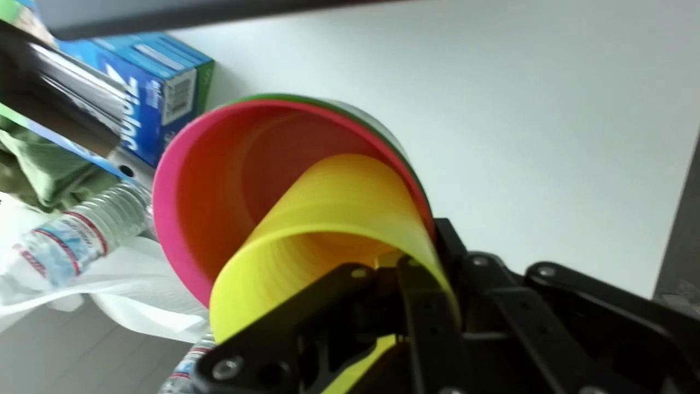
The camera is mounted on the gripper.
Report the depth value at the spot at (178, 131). The spot at (178, 131) sits about 408 mm away.
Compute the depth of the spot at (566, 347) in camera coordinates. Roughly 82 mm from the viewpoint.
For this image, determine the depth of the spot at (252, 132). Around 202 mm.
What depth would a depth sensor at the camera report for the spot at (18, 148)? The depth is 428 mm.
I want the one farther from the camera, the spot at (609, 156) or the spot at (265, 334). Probably the spot at (609, 156).
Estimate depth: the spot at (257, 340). 92 mm from the camera.
